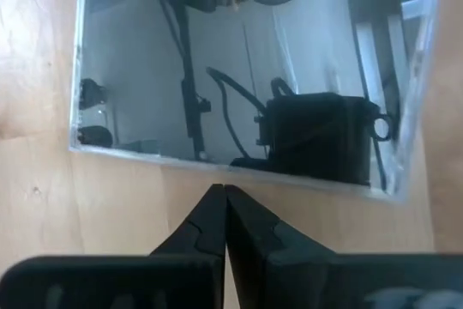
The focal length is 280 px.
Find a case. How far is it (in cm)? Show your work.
Pixel: (266, 88)
Endpoints: (73, 78), (422, 100)
Size in pixels = √((422 − 73)² + (100 − 78)²) = 350 px
Physical size ≈ 13.4 cm
Depth = focal length × physical size / size in pixels = 280 × 13.4 / 350 = 10.7 cm
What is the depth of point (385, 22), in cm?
9.0
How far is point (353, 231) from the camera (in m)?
0.096
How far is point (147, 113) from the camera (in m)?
0.116
